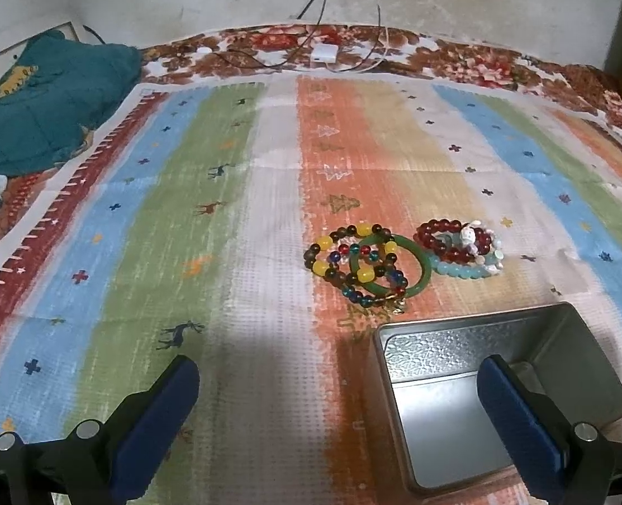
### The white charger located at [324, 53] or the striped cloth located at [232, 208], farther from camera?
The white charger.

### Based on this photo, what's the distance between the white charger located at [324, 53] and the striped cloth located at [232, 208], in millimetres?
705 millimeters.

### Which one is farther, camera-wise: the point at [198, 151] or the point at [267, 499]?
The point at [198, 151].

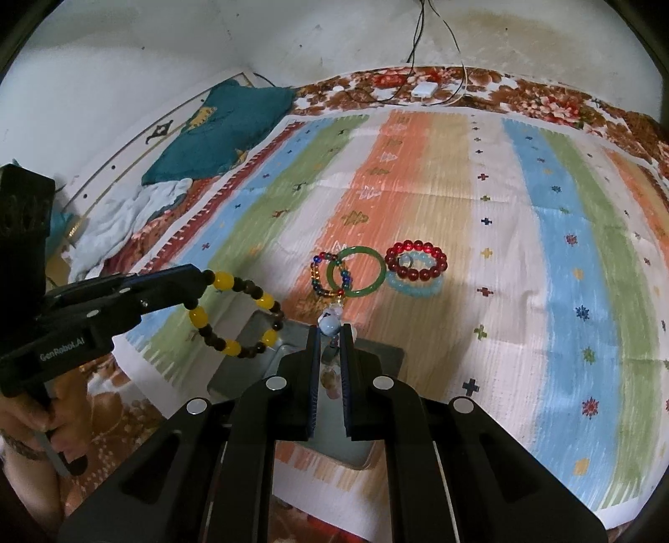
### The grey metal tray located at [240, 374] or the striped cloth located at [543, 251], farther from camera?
The striped cloth.

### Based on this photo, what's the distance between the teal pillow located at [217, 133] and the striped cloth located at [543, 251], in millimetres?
885 millimeters.

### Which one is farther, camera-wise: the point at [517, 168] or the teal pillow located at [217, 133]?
The teal pillow located at [217, 133].

